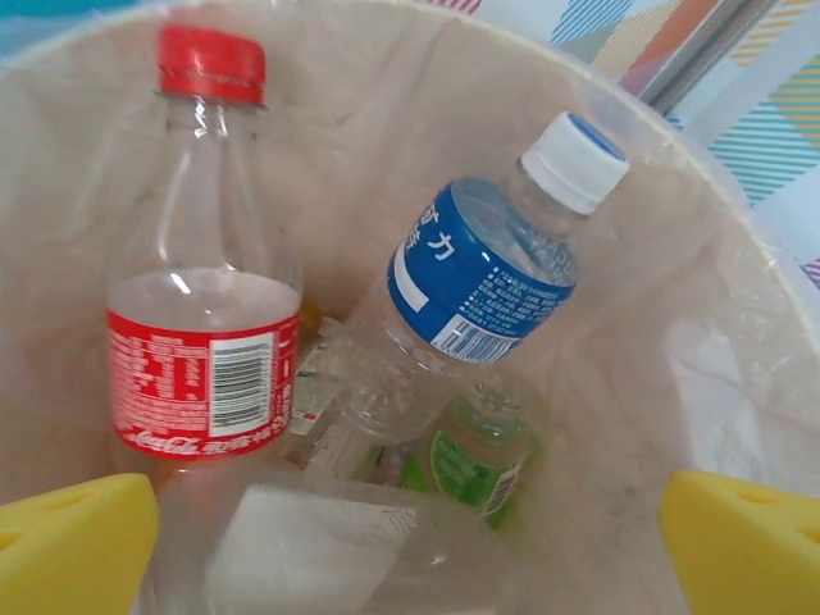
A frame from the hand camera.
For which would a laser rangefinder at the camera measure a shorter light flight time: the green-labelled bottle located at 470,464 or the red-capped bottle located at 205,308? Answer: the red-capped bottle
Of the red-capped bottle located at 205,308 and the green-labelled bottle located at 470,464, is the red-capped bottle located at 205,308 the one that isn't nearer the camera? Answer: no
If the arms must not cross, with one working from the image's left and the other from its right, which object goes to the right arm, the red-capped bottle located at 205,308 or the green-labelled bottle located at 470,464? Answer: the green-labelled bottle
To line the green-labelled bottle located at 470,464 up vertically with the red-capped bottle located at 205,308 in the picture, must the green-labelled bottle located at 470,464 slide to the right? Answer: no
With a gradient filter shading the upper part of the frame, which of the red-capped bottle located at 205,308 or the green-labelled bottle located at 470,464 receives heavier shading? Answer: the red-capped bottle
